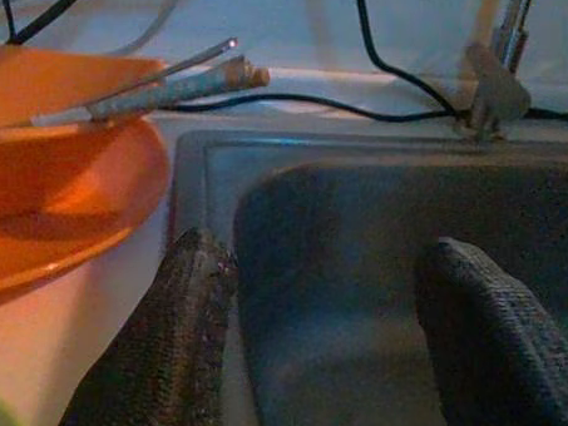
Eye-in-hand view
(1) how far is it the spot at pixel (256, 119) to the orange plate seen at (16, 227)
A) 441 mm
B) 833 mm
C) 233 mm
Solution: C) 233 mm
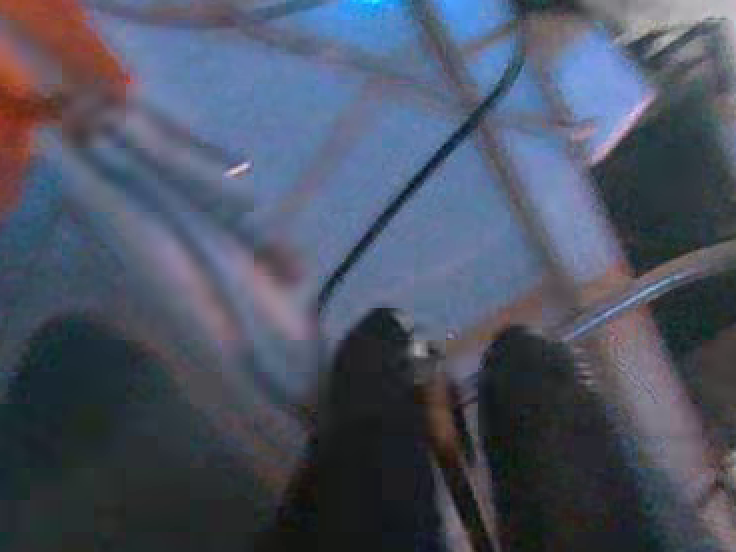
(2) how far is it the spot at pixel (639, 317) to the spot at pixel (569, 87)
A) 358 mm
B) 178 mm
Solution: B) 178 mm
